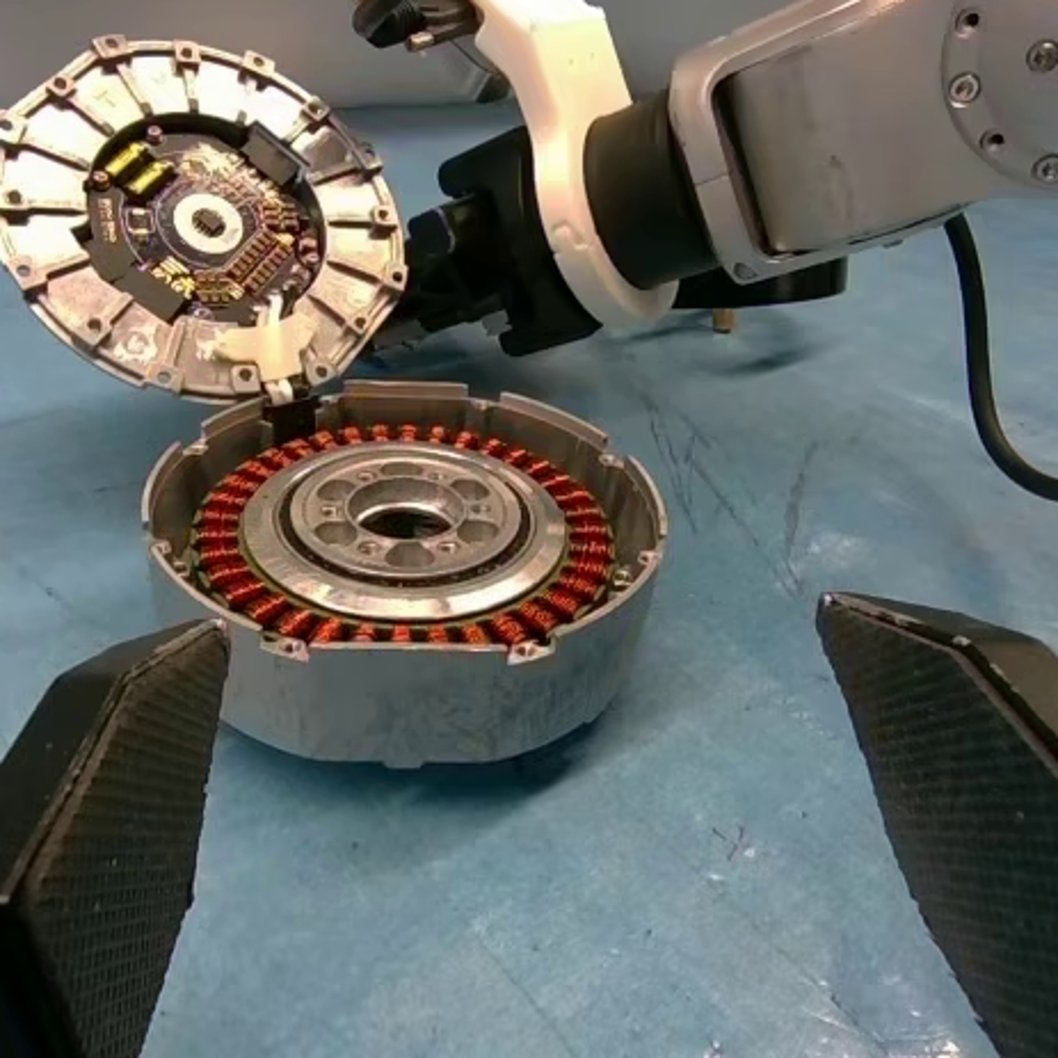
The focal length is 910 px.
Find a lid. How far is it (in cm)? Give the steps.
Location: (193, 222)
Endpoints: (46, 82), (343, 366)
Apparent span = √((343 - 46)² + (366 - 82)²) = 411 px
Actual span ≈ 8.5 cm
Distance from the camera = focal length × actual span / apparent span = 910 × 8.5 / 411 = 18.8 cm
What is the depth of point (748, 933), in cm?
14.0
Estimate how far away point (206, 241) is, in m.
0.201
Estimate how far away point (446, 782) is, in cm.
15.8
